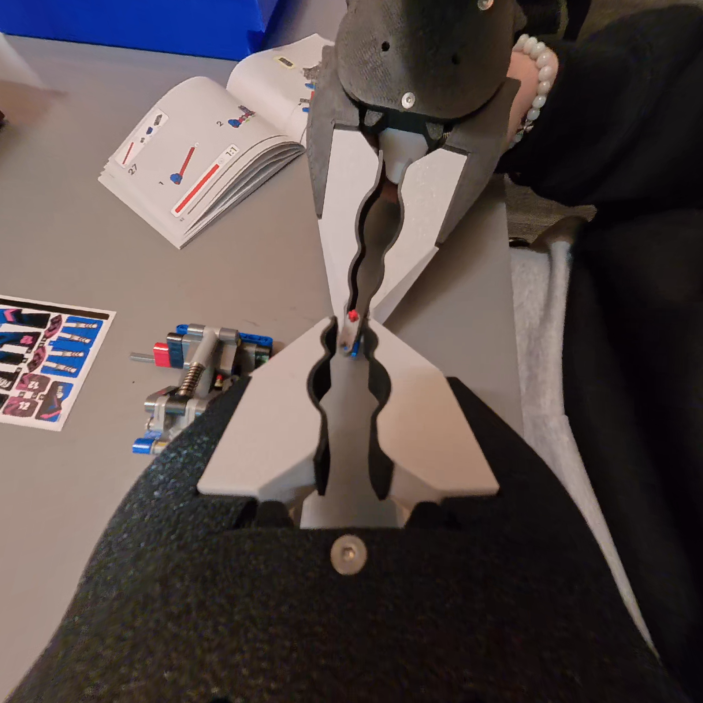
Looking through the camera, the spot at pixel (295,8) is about 33 centimetres away.
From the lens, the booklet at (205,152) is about 23 centimetres away.
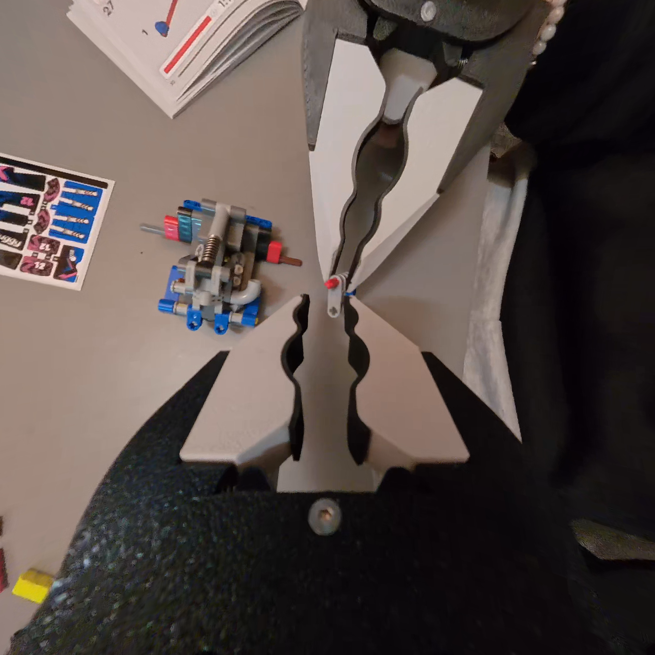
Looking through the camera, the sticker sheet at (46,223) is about 18 centimetres away.
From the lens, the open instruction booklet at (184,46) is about 19 centimetres away.
